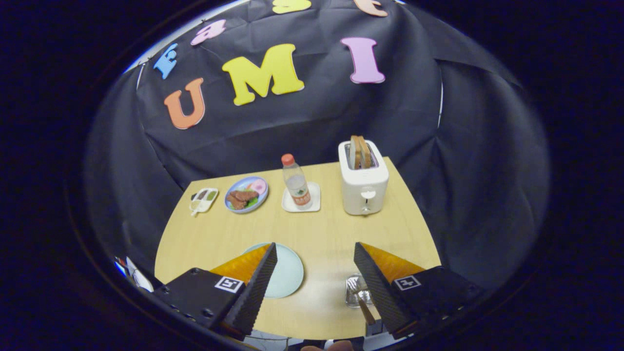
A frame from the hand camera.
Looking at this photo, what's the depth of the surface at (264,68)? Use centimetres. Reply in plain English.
From where the picture was taken, the surface at (264,68) is about 49.8 centimetres away.

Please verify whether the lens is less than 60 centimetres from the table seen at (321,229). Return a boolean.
true

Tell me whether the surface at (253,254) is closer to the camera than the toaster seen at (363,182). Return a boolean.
true

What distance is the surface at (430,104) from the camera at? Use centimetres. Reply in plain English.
From where the picture was taken, the surface at (430,104) is about 56.3 centimetres away.

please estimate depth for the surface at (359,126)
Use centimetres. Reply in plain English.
In this image, the depth of the surface at (359,126) is roughly 70.4 centimetres.

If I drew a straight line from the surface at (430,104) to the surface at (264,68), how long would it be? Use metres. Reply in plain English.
The 3D distance between the surface at (430,104) and the surface at (264,68) comes to 0.841 metres.

